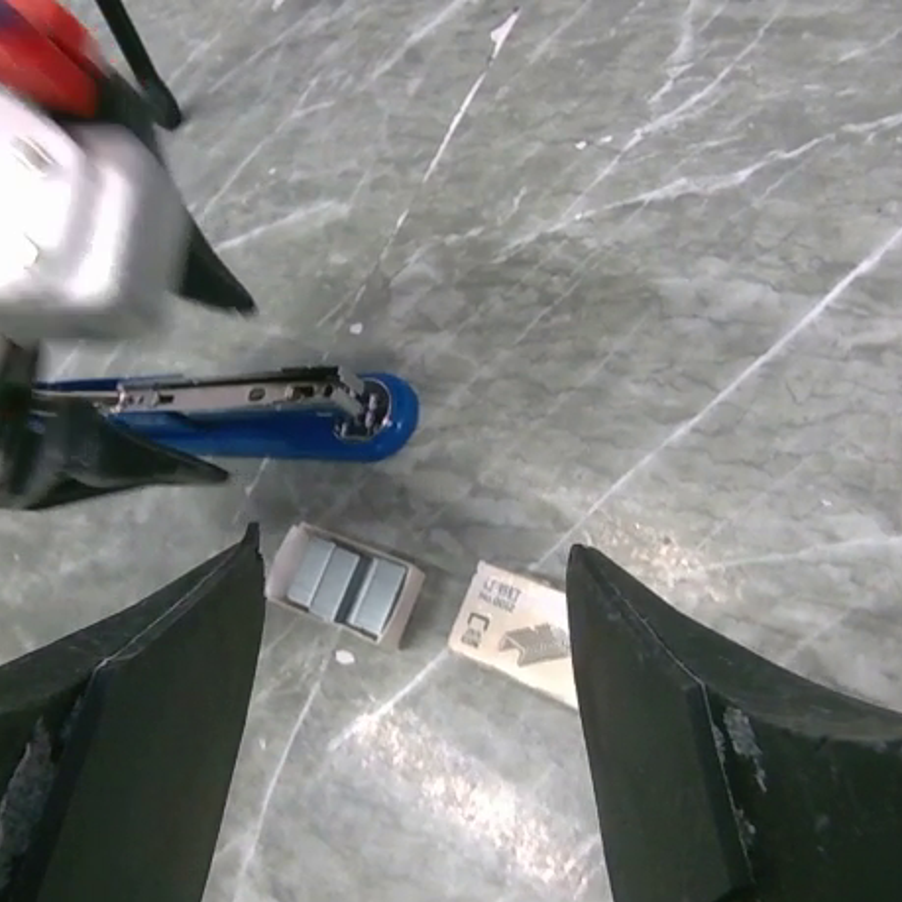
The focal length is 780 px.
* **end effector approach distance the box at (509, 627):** 0.037 meters.
